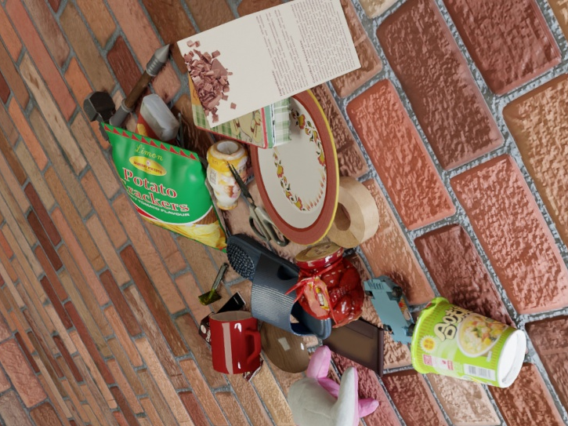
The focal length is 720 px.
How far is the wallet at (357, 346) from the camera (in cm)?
109.9
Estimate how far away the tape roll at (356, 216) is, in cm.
96.9
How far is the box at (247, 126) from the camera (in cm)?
99.3
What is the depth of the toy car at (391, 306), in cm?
98.0
